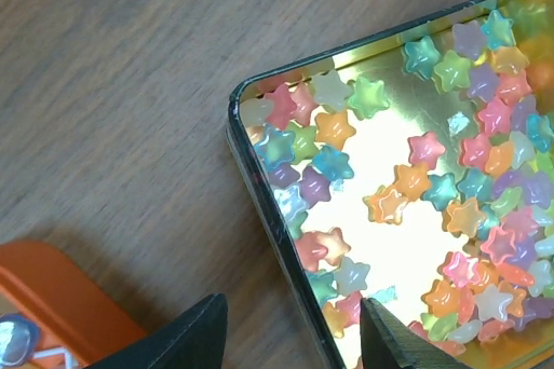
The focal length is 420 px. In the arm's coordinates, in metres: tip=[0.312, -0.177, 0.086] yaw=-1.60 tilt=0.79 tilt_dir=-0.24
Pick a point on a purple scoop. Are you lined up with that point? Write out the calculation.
Purple scoop: pixel (10, 339)
Where the gripper would land, going straight down: (269, 271)
Offset right in the image ≈ -0.118 m
Offset up in the image ≈ -0.025 m
Image right, in the arm's axes = (cos(yaw), sin(yaw)) = (cos(-1.60), sin(-1.60)) = (-0.029, -1.000)
Image up, in the arm's axes = (-sin(yaw), cos(yaw)) = (1.000, -0.029)
Move = offset right × image right + offset up × image up = -0.118 × (-0.029, -1.000) + (-0.025) × (1.000, -0.029) = (-0.022, 0.119) m
Target = tip + move = (0.312, -0.177) + (-0.022, 0.119) = (0.290, -0.058) m
Distance to move = √((-0.022)² + 0.119²) = 0.121 m
Lined up (within 0.02 m)? 0.121 ≥ 0.02, so no
